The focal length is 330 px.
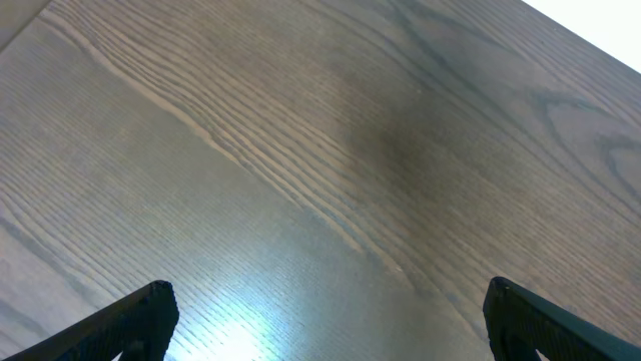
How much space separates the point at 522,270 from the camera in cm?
33.1

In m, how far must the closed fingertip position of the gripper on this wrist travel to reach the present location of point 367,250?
0.240

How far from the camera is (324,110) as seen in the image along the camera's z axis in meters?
0.350

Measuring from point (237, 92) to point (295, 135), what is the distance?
0.259 ft

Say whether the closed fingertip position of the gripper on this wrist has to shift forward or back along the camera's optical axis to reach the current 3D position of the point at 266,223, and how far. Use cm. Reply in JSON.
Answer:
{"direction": "forward", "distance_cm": 23.3}

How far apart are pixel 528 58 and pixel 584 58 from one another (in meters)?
0.067

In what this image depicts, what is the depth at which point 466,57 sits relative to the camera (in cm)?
36.7

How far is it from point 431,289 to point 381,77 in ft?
0.752

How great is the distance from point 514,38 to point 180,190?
40.8 cm

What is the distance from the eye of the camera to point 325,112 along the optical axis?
34.9cm

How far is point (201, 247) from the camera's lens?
1.055ft

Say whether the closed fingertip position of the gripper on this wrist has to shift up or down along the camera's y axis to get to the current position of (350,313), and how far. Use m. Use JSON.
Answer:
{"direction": "down", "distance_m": 0.096}

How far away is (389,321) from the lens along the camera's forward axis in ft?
1.044

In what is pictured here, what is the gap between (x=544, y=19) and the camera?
0.377m

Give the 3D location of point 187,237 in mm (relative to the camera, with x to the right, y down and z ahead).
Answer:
(-134, 56, 322)

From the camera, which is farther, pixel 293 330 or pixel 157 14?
pixel 157 14

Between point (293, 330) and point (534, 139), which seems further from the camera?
point (534, 139)

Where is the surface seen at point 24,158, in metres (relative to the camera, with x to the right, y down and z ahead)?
(-0.304, -0.023, 0.328)

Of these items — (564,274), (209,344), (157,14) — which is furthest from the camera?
(157,14)

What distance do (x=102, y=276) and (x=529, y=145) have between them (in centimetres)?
46.0

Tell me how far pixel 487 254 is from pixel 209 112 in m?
0.324

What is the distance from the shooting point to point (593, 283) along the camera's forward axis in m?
0.332

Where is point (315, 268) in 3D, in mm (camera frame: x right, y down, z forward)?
(-7, 86, 323)

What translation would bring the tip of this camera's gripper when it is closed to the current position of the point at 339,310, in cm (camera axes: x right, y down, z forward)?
(1.7, 9.3, 22.3)

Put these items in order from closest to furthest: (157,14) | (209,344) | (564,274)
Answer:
(209,344) < (564,274) < (157,14)

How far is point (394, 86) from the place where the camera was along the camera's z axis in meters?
0.357

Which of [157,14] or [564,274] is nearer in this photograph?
[564,274]
